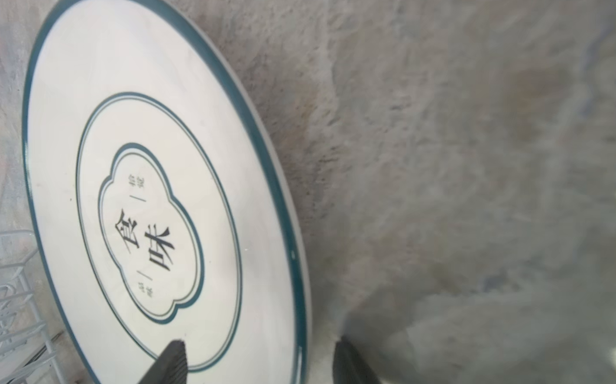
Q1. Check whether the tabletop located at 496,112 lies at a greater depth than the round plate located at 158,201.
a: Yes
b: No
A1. b

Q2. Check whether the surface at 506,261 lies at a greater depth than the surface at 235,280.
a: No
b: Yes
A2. a

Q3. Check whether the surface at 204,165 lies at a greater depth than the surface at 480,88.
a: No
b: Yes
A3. b

